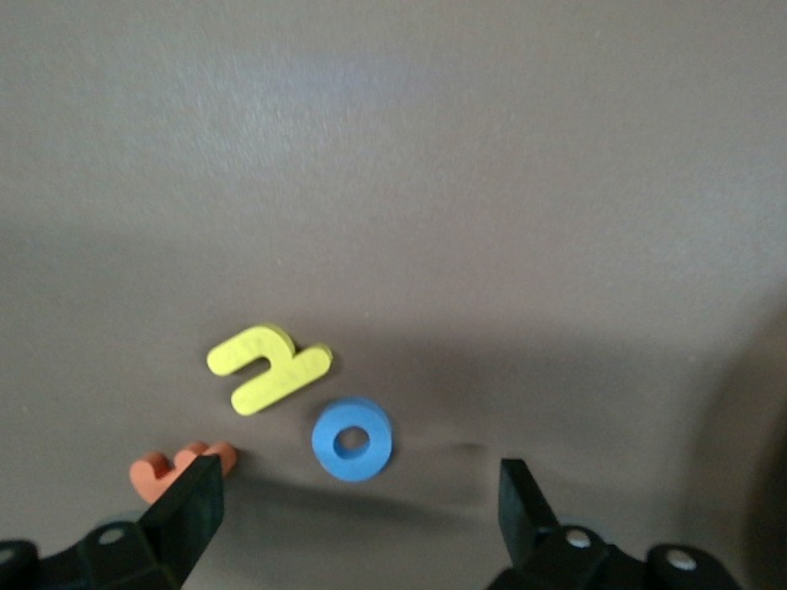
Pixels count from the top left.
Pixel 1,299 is 0 mm above the table.
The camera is 151 mm above the table.
